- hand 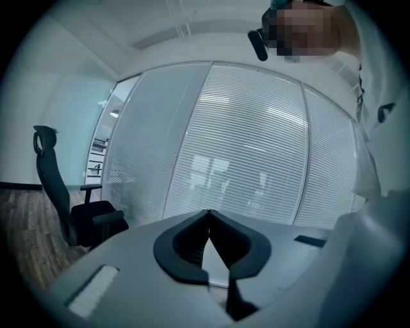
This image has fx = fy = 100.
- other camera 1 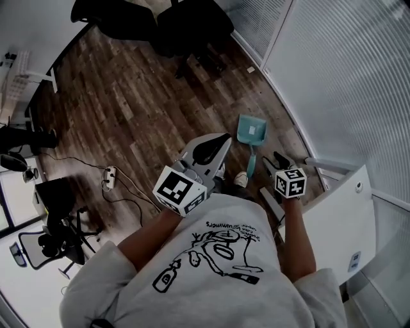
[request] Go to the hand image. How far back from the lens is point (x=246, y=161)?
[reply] around 0.690 metres
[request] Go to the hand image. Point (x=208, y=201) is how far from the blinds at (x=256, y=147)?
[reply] around 0.549 metres
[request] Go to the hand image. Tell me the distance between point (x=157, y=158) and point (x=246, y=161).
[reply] around 0.764 metres
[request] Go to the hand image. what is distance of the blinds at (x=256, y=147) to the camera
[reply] around 0.689 metres
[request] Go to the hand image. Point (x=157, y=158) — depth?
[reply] around 0.828 metres
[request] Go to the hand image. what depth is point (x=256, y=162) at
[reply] around 0.677 metres
